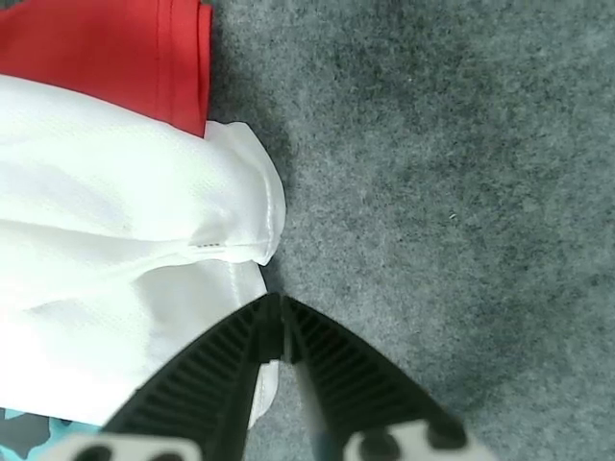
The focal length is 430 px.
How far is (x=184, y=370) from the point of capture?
0.317 feet

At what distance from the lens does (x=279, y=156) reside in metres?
0.222

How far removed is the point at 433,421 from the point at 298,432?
196 millimetres

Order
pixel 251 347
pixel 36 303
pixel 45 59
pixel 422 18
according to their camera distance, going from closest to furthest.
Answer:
pixel 251 347, pixel 36 303, pixel 45 59, pixel 422 18

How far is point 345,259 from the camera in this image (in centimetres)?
23.3

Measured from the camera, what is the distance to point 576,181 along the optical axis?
0.218 metres

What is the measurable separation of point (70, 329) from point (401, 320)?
161mm

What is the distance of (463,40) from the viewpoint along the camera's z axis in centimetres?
20.6

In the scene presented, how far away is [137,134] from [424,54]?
0.455ft

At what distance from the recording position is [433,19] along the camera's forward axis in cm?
20.5

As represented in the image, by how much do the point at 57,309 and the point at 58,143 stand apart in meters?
0.055

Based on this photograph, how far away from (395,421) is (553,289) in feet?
0.618

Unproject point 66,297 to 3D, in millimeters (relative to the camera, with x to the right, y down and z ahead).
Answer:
(-80, 22, 146)

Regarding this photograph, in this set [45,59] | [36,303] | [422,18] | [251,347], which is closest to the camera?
[251,347]

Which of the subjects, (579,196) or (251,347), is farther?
(579,196)

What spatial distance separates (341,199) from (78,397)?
0.145m

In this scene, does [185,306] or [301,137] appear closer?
[185,306]

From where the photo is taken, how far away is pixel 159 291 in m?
0.169

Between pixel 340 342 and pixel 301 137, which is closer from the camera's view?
pixel 340 342

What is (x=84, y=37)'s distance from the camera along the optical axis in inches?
6.96

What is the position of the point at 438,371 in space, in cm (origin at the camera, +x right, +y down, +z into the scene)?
(7.4, 7.9, 24.5)

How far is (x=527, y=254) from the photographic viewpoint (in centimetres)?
22.8

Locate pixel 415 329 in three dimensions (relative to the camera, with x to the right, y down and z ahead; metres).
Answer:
(0.060, 0.054, 0.240)
